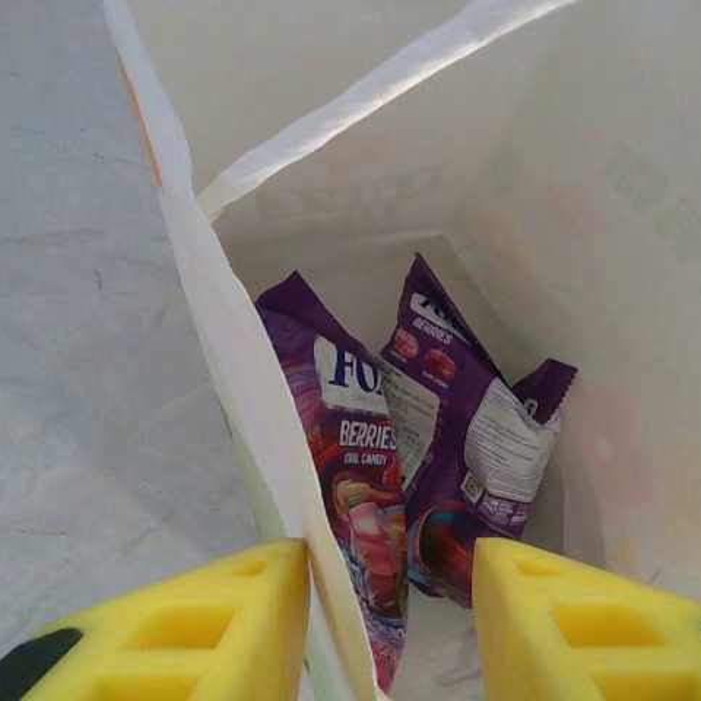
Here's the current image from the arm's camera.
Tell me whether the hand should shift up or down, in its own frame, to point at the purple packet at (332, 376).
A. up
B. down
B
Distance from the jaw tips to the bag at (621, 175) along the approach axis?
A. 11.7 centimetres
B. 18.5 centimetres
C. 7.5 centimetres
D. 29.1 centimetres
A
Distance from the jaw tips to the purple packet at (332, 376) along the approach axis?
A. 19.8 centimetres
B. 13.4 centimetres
B
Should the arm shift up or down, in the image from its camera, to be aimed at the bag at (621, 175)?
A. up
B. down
A
